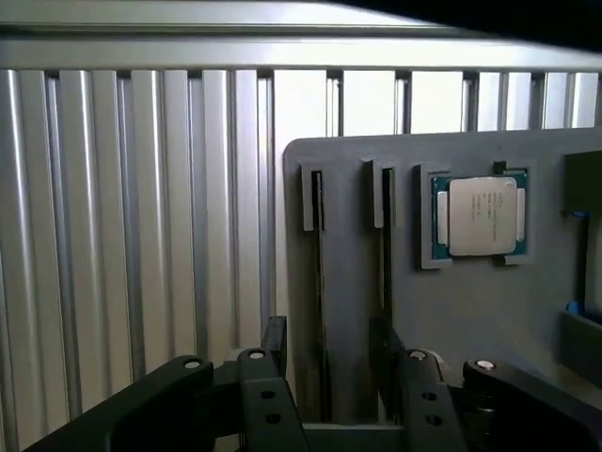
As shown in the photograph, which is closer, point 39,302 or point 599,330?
point 599,330

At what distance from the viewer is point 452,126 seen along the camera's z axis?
0.217 m

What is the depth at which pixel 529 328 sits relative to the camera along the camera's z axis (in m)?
0.222

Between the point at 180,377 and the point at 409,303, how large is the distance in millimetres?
159

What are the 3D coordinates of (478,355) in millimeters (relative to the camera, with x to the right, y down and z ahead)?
(108, 76, 223)

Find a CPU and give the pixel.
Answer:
(483,217)

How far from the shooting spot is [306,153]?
0.210 meters

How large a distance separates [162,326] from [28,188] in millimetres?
113

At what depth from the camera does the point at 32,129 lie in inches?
8.37

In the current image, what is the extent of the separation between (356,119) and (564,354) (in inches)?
7.38

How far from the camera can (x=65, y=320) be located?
223 millimetres

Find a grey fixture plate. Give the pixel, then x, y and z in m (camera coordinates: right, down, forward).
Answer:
(471,311), at (0.103, 0.048, 0.220)

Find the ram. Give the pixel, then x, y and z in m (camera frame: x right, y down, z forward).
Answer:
[320,282], at (0.011, 0.030, 0.210)

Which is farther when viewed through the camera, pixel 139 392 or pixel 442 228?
pixel 442 228

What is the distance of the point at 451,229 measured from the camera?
0.201m

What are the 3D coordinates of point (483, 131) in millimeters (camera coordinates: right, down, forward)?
(106, -57, 211)

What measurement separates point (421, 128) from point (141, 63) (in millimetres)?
166

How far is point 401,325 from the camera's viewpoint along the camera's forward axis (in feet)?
0.721

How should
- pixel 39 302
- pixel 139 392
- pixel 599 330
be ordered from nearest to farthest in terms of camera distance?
pixel 139 392 < pixel 599 330 < pixel 39 302

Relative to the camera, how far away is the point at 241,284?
0.223m
